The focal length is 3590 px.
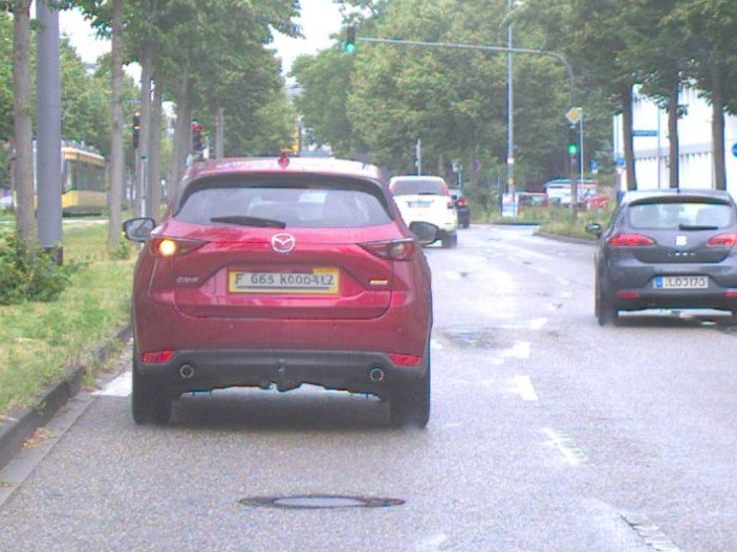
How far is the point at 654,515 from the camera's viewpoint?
16.7m

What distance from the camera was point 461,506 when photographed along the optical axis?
17124mm

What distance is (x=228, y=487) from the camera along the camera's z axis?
18.0 meters

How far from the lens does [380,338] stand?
68.3 ft

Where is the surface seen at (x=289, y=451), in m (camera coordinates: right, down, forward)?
(-0.44, 0.98, 20.16)

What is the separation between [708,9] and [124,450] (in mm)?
57177

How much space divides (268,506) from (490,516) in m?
1.12

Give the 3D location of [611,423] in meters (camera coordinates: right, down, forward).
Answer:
(1.58, 0.95, 23.38)

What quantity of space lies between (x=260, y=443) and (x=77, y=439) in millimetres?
1095

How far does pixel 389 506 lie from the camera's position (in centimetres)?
1709

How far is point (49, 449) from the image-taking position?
65.2 ft

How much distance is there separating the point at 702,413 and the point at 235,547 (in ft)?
32.1

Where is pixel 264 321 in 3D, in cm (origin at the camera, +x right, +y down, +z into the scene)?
(-60, 26, 2090)

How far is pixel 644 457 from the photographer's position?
20.3 m

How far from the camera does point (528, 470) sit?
1932 cm

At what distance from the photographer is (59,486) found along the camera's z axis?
59.2 feet
